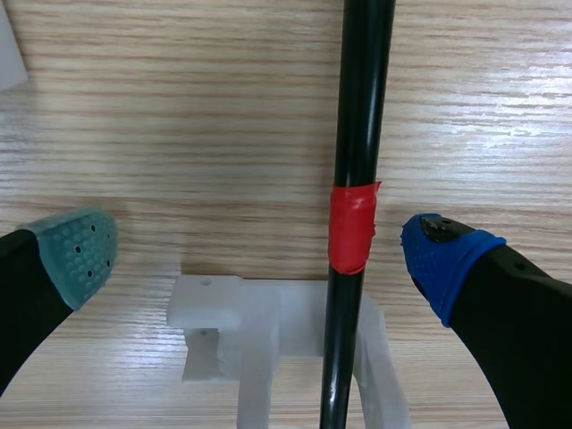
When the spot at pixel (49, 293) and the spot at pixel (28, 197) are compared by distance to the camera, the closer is the spot at pixel (49, 293).
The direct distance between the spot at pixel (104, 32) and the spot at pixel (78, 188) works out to 5.4 cm.
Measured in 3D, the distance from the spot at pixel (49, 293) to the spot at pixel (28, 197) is 5.5 cm.
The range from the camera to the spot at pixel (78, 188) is 12.1 cm.
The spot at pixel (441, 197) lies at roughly 13.0 cm from the camera.
